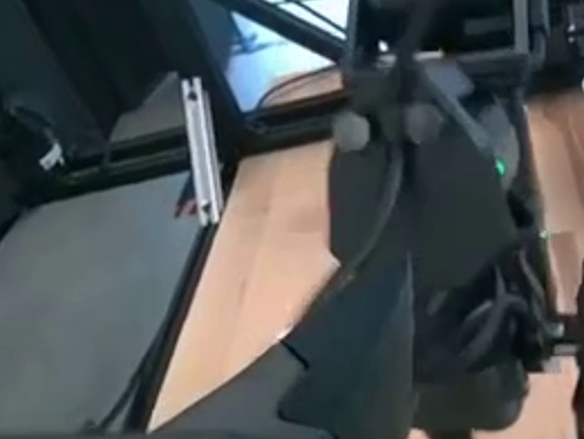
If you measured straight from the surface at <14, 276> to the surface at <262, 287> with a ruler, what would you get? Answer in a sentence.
Between the surface at <14, 276> and the surface at <262, 287>, the distance is 77.6 inches.

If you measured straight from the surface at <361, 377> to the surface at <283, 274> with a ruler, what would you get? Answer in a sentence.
Between the surface at <361, 377> and the surface at <283, 274>, the distance is 22.8 inches.

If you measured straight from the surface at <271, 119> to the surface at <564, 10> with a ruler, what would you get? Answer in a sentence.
Between the surface at <271, 119> and the surface at <564, 10>, the distance is 13.5 inches.

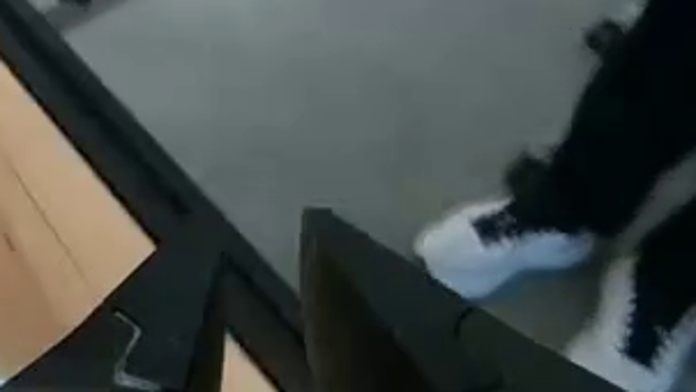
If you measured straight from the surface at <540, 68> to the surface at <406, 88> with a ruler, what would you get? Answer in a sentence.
Between the surface at <540, 68> and the surface at <406, 88>, the distance is 8.7 inches.

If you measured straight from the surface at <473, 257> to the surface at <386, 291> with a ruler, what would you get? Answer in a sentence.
Between the surface at <473, 257> and the surface at <386, 291>, the distance is 33.2 inches.

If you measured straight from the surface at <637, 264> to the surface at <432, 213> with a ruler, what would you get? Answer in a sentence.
Between the surface at <637, 264> and the surface at <432, 213>, the distance is 9.3 inches.

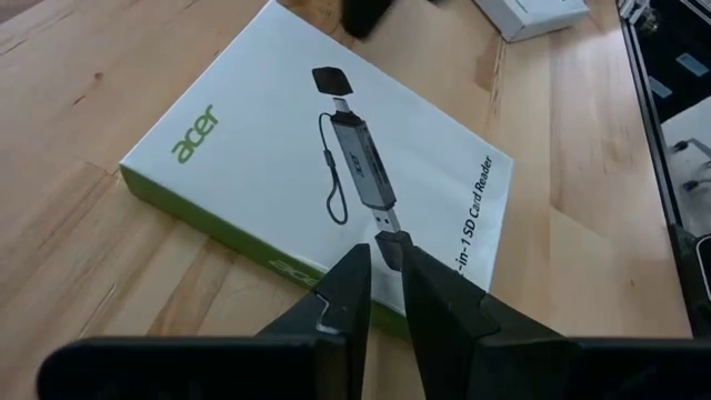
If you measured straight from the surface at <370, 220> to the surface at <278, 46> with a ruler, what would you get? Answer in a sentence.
Between the surface at <370, 220> and the surface at <278, 46>, the distance is 2.6 inches.

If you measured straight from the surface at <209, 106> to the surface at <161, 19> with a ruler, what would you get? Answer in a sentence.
Between the surface at <209, 106> and the surface at <161, 19>, the distance is 1.9 inches.

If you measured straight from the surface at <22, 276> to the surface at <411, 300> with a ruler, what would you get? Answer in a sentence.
Between the surface at <22, 276> and the surface at <411, 300>, the distance is 3.7 inches.

